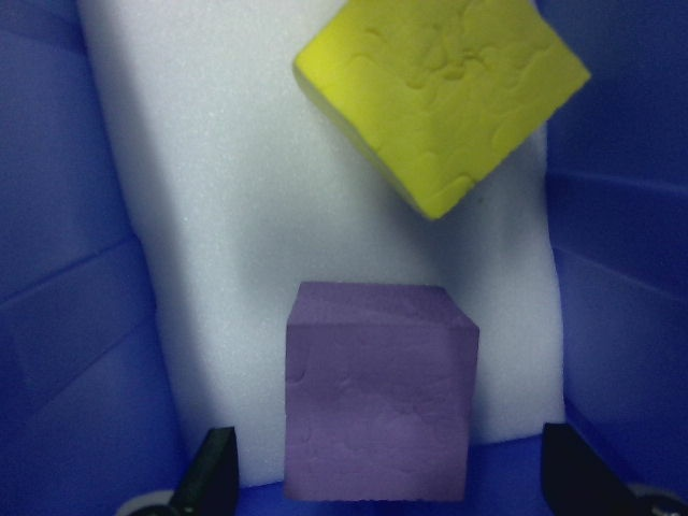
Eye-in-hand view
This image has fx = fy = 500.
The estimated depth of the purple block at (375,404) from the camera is 15.8cm.
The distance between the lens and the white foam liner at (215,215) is 20.2cm.
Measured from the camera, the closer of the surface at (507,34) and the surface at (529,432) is the surface at (507,34).
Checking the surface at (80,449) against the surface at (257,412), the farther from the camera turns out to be the surface at (257,412).
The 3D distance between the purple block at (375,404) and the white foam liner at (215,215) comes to 10.0cm.
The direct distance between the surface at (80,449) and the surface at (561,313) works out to 18.7cm.
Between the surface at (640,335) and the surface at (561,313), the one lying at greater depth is the surface at (561,313).
